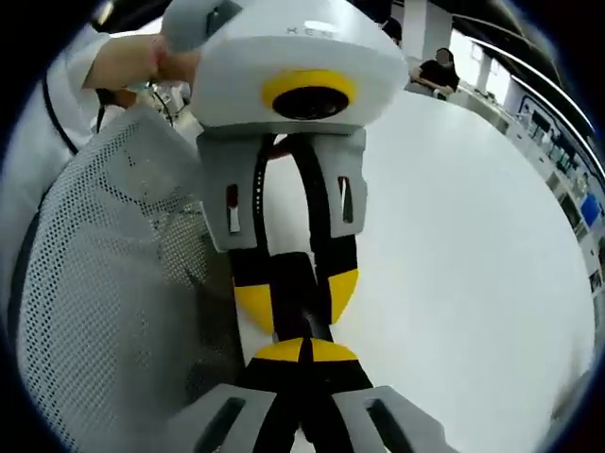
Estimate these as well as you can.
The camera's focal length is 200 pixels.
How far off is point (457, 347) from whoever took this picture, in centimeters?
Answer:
12.6 centimeters.
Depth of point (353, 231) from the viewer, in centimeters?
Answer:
11.8 centimeters.
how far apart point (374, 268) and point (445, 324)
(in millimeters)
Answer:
93 millimeters.
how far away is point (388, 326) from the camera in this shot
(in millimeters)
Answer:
147 millimeters.
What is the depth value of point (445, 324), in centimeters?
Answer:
14.1 centimeters.
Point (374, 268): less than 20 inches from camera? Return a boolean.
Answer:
True
